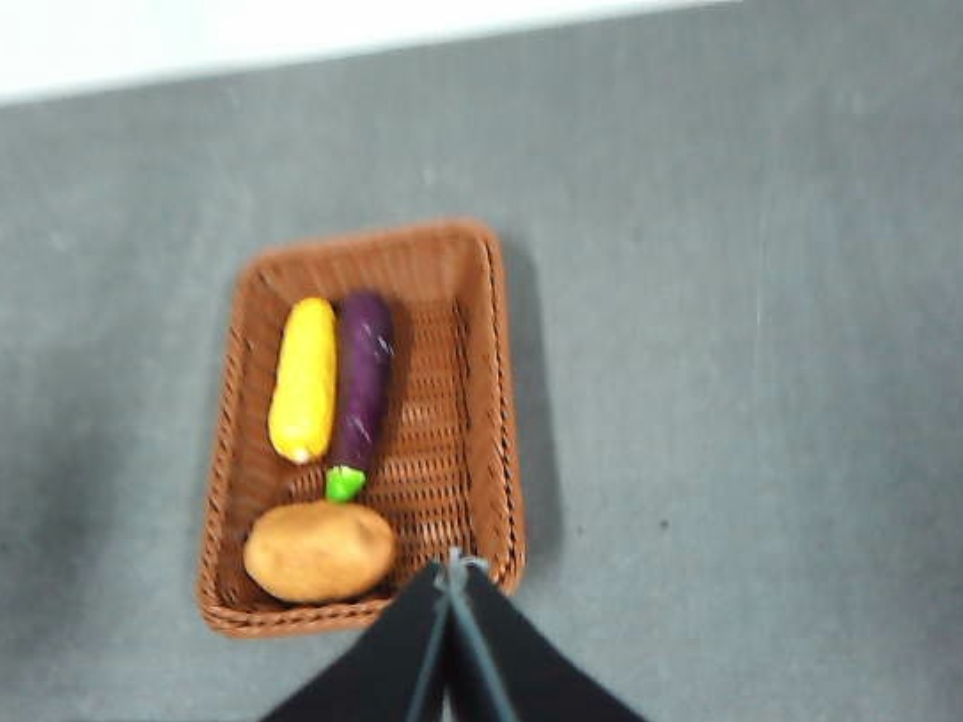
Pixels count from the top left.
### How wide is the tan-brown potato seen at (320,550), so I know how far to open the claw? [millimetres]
Approximately 60 millimetres.

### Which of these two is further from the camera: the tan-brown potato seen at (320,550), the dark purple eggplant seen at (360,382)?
The dark purple eggplant is deeper.

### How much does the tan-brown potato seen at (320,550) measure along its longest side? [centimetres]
Roughly 9.0 centimetres at its longest.

